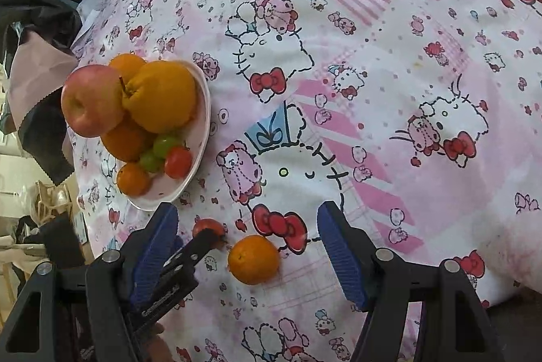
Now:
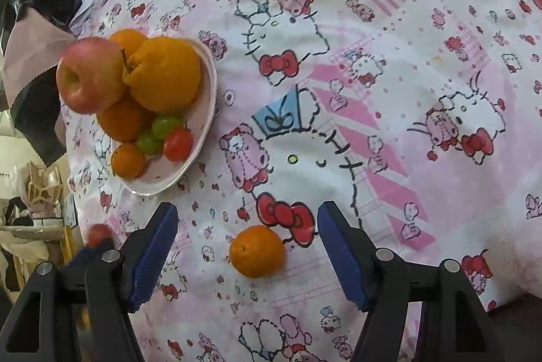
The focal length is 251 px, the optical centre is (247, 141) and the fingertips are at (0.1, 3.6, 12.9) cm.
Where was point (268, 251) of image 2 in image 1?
[264, 259]
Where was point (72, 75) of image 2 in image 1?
[76, 102]
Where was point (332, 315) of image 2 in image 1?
[326, 317]
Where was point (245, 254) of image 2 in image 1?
[242, 262]
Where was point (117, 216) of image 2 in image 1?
[125, 231]
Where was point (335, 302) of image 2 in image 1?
[329, 305]
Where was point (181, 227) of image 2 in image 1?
[186, 239]
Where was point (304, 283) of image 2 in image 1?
[299, 288]
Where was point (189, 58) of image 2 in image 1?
[184, 81]
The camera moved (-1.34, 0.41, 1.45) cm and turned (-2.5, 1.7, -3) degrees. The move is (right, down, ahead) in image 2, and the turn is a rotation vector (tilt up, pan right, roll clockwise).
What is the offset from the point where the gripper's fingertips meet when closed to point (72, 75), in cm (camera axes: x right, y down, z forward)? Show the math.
In image 1: (76, 102)
Lens distortion: too large to triangulate
Depth by eye: about 19.5 cm
Right of the camera: about -17.0 cm
Down from the camera: about -6.4 cm
From the fingertips = (right, down, depth) - fingertips = (-17.0, -6.4, 19.5) - (0.1, 3.6, 12.9) = (-17.1, -10.0, 6.6) cm
Would the fingertips close on that exact spot? no
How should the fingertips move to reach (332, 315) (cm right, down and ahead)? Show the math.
In image 1: (326, 317)
Lens distortion: too large to triangulate
Depth by eye: about 14.9 cm
Right of the camera: about 6.5 cm
Down from the camera: about 13.3 cm
From the fingertips = (right, down, depth) - fingertips = (6.5, 13.3, 14.9) - (0.1, 3.6, 12.9) = (6.4, 9.7, 2.0) cm
Would the fingertips close on that exact spot? no
